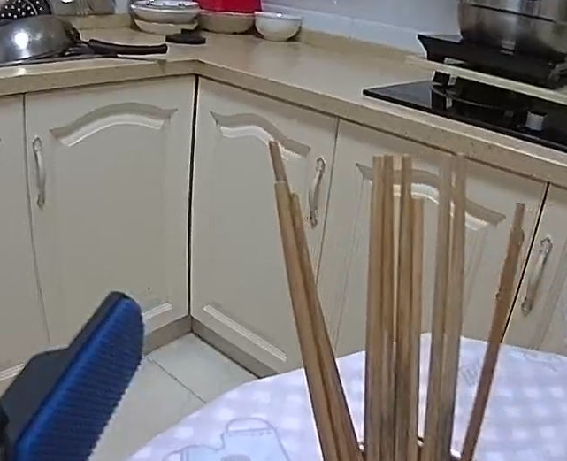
**Question:** Estimate depth: the surface at x=545, y=376. Use cm.
**Answer:** 42.0 centimetres.

**Question:** How far is the surface at x=394, y=288 from where the picture was taken? Use cm.
**Answer:** 23.5 centimetres.

**Question:** I want to know how far the surface at x=454, y=20 is from the surface at x=317, y=452. Use cm.
**Answer:** 128.2 centimetres.

**Question:** Depth-wise, the surface at x=470, y=126 or the surface at x=454, y=20: which comes first?
**Answer:** The surface at x=470, y=126.

**Question:** Estimate the real-world distance between the surface at x=316, y=136 and the surface at x=533, y=13. Use cm.
**Answer:** 48.3 centimetres.

**Question:** Between the surface at x=317, y=452 and the surface at x=533, y=13, which is nearer the lens?
**Answer:** The surface at x=317, y=452.

